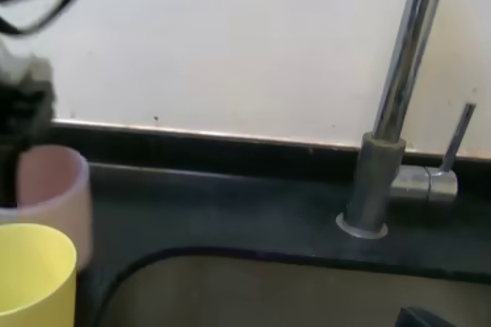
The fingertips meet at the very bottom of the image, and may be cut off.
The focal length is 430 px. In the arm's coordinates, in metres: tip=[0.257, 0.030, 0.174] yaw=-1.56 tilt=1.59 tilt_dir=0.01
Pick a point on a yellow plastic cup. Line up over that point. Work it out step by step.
Yellow plastic cup: pixel (8, 297)
Going straight down, the gripper lands: below the picture
Gap right in the picture ≈ -0.108 m
Gap up in the picture ≈ 0.124 m
Picture right, in the arm's axes = (cos(yaw), sin(yaw)) = (cos(-1.56), sin(-1.56)) = (0.011, -1.000)
Picture up, in the arm's axes = (-sin(yaw), cos(yaw)) = (1.000, 0.011)
Move = gap right · picture right + gap up · picture up = -0.108 · (0.011, -1.000) + 0.124 · (1.000, 0.011) = (0.123, 0.109) m
Goal = tip + move = (0.257, 0.030) + (0.123, 0.109) = (0.380, 0.139) m
Distance to move = √(0.123² + 0.109²) = 0.164 m
Lined up to begin with (within 0.02 m)? 0.164 ≥ 0.02, so no
